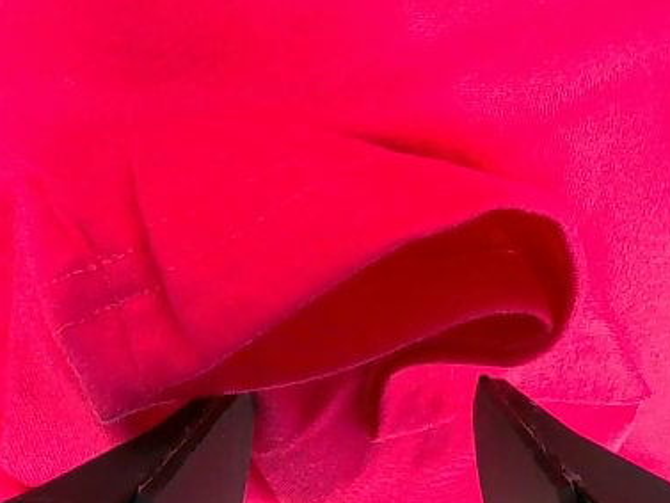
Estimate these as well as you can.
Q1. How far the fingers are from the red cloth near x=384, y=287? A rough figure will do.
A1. 3 centimeters

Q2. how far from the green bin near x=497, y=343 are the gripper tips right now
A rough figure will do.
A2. not in this picture

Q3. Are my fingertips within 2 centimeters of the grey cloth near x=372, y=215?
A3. not found

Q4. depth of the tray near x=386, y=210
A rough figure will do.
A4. no tray visible

